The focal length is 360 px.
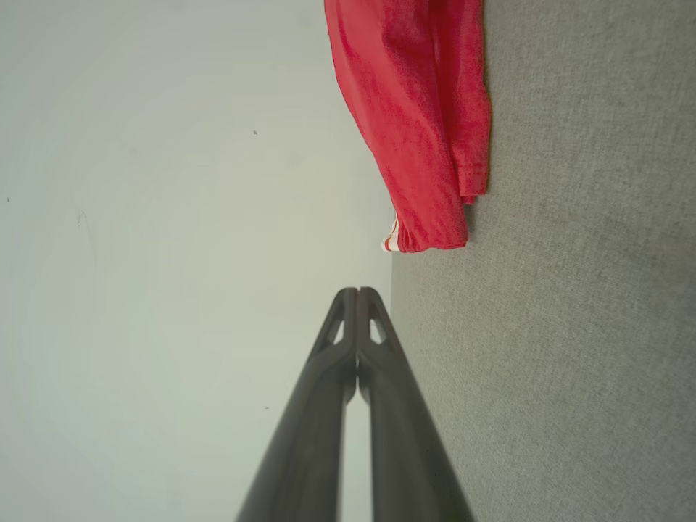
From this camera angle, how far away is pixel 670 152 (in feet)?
0.32

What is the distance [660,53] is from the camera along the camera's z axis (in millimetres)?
96

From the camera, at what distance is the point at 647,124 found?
103 mm

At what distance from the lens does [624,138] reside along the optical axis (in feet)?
0.36

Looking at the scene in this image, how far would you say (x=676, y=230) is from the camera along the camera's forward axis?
9.8 centimetres

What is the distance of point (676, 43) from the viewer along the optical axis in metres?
0.09

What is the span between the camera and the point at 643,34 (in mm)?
101

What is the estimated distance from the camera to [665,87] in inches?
3.79
